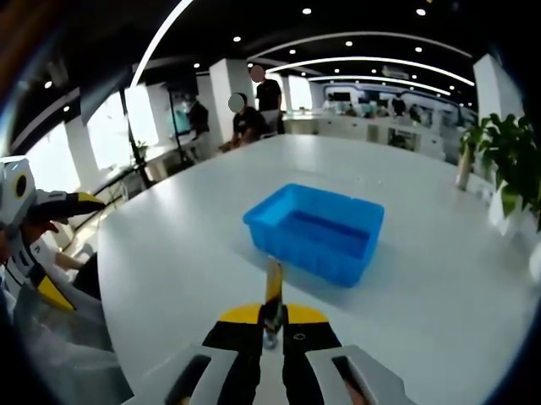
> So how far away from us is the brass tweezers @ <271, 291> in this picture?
around 0.090 m
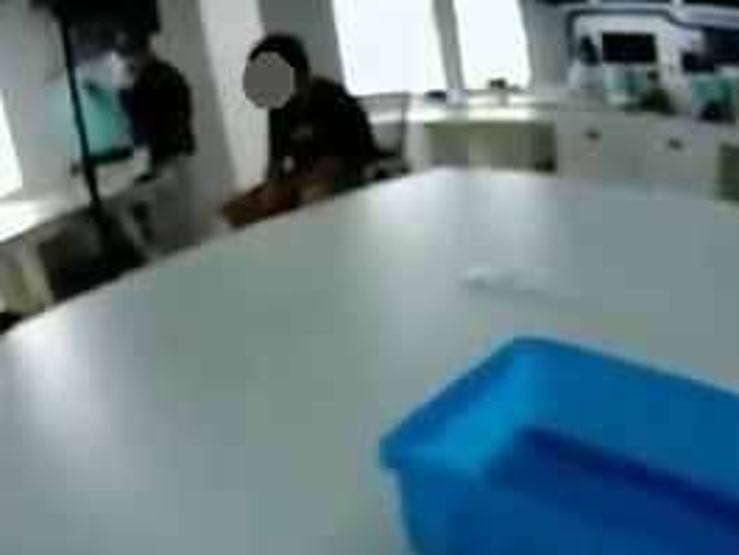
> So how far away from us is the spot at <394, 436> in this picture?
around 0.231 m
